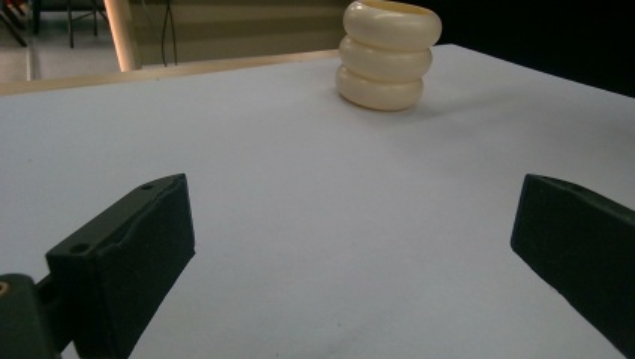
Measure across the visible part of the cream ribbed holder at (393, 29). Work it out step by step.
Physical span ≈ 9.7 cm
Edge pixels: (340, 48), (430, 63)
Span in pixels = √((430 − 340)² + (63 − 48)²) = 91 px
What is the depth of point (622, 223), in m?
0.065
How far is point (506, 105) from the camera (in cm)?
42.2
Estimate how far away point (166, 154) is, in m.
0.256
